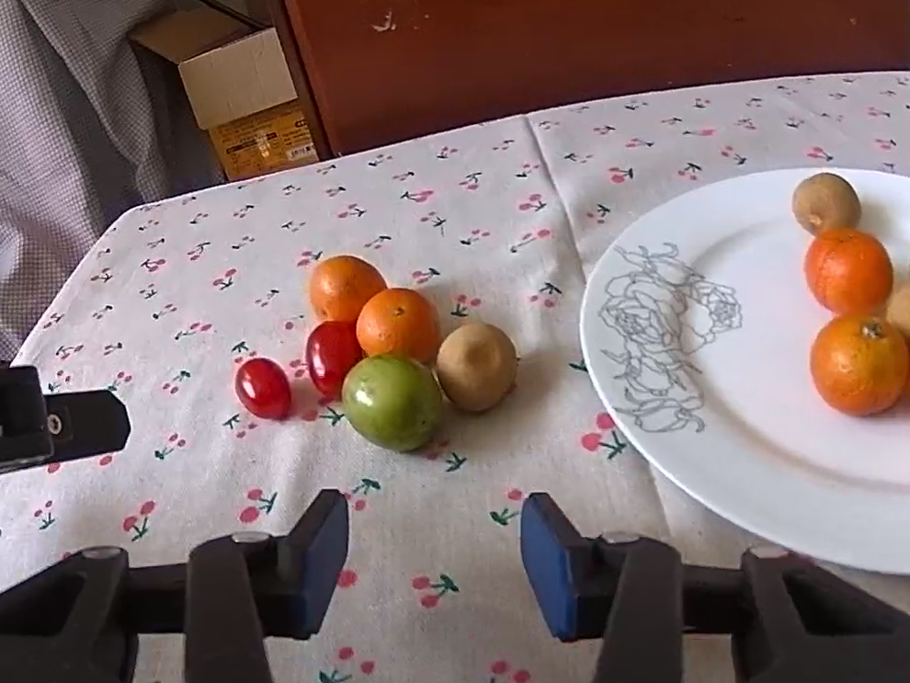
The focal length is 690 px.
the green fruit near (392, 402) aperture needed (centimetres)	3.3
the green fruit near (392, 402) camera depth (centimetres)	20.4
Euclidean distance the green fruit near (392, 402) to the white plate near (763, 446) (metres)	0.108
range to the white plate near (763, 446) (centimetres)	17.2
